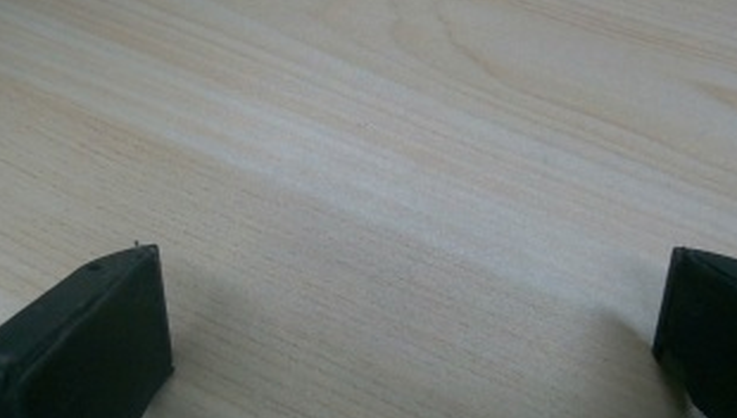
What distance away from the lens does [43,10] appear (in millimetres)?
143

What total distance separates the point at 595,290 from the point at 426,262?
3.4cm

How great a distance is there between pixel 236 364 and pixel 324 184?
0.04 meters

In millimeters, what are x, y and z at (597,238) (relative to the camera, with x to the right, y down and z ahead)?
(48, 6, 109)

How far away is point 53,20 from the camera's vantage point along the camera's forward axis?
0.463 ft

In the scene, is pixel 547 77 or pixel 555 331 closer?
pixel 555 331

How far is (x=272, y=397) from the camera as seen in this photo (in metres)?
0.09

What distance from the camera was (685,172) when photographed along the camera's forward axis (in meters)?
0.12

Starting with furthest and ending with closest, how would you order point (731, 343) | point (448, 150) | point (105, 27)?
point (105, 27) → point (448, 150) → point (731, 343)

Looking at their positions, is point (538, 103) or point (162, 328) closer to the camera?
point (162, 328)

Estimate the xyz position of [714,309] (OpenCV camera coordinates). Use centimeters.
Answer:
(5.0, 1.5, 7.4)

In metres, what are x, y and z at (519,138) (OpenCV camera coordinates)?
(0.035, -0.016, 0.121)

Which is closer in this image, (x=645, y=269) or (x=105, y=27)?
(x=645, y=269)

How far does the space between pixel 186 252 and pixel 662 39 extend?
0.430 ft

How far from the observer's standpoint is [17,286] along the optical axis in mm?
103

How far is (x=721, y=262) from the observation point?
0.08 meters

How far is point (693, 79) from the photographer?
0.13m

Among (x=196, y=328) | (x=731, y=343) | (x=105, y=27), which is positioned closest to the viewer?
(x=731, y=343)

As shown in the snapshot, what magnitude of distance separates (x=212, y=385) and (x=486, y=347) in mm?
51

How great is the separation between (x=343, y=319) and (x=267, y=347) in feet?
0.05

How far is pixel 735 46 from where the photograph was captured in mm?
137

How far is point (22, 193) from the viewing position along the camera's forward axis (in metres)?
0.11

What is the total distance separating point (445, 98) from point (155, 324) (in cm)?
8.5
